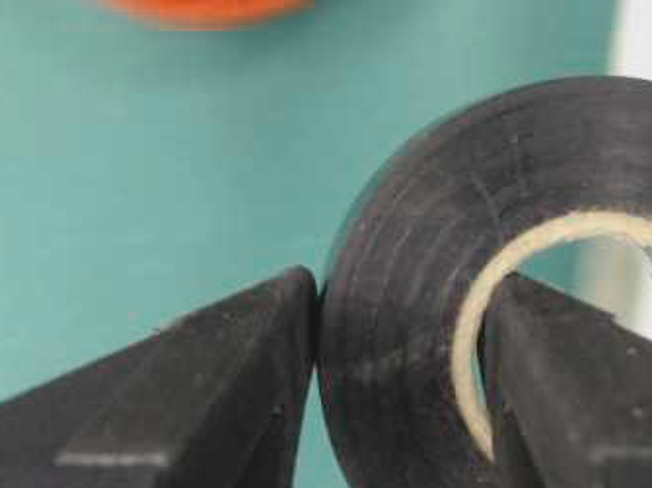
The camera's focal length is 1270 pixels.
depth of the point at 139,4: 216 mm
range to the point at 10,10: 230 mm
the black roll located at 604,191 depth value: 150 mm
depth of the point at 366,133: 237 mm
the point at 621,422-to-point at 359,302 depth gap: 55 mm
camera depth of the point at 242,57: 234 mm
